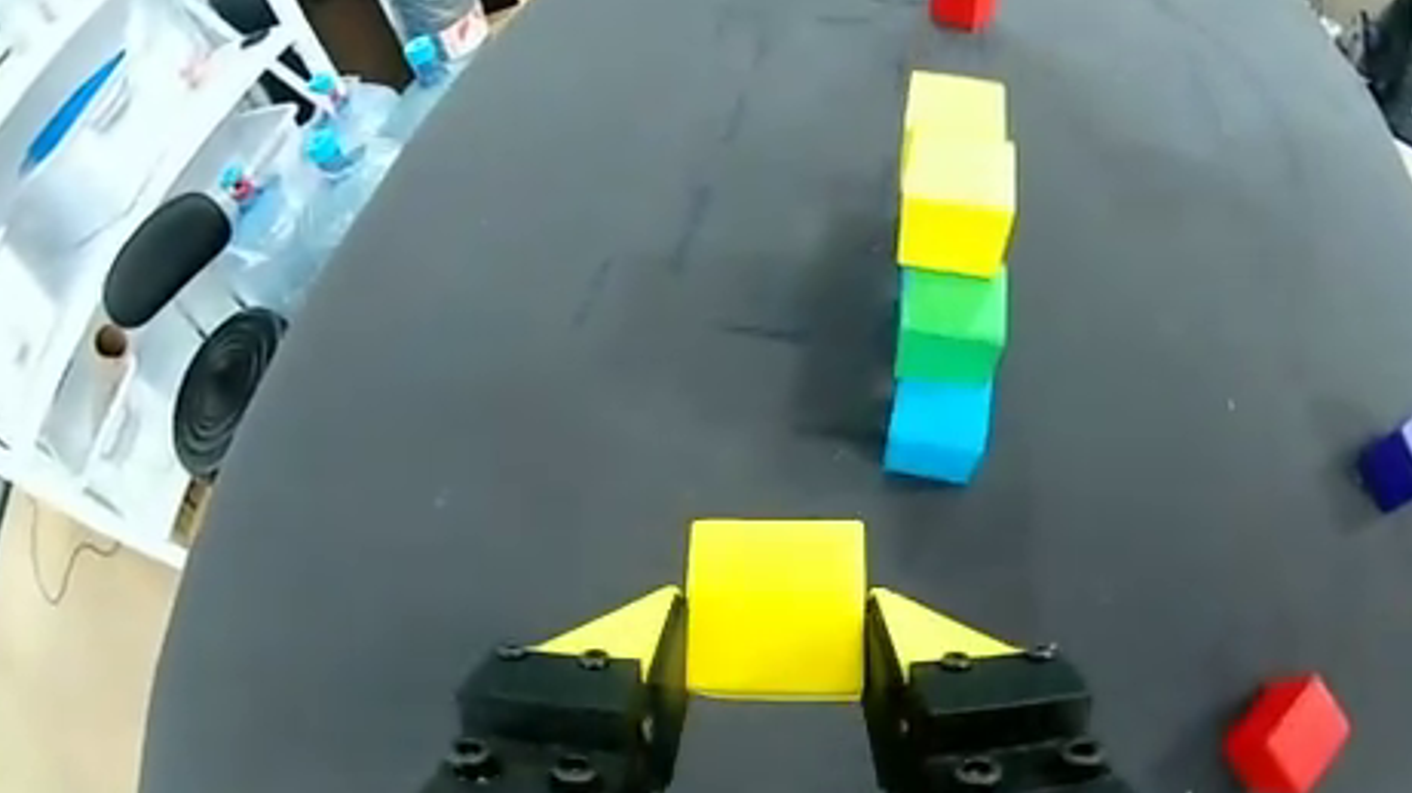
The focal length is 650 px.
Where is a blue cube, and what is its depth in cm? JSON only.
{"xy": [938, 430], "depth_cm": 19.4}
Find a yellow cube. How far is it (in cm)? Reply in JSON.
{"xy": [776, 586], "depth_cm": 10.7}
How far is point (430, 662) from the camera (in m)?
0.194
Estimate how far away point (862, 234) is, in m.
0.276
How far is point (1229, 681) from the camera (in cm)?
16.3
